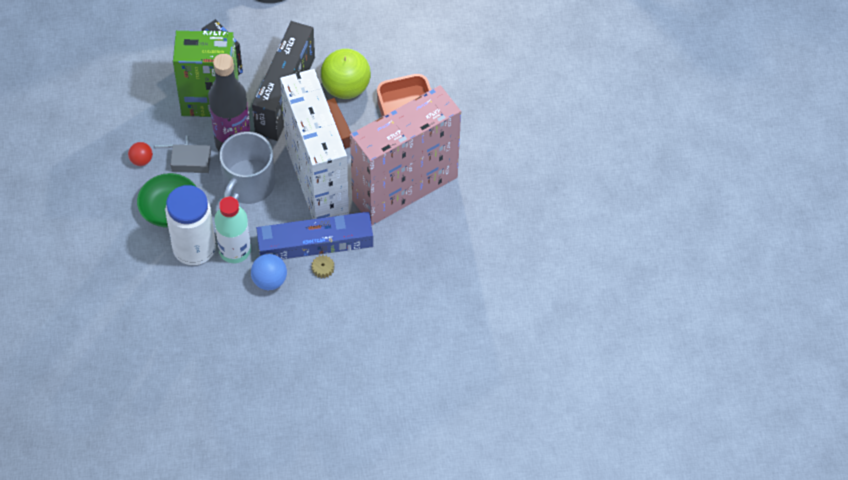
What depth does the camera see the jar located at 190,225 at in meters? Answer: 3.22
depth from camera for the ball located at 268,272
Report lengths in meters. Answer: 3.26
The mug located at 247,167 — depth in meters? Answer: 3.41
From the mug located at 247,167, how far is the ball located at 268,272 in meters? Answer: 0.23
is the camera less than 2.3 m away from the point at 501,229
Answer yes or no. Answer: No
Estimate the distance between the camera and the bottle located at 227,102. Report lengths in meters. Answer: 3.30
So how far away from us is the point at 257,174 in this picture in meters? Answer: 3.31
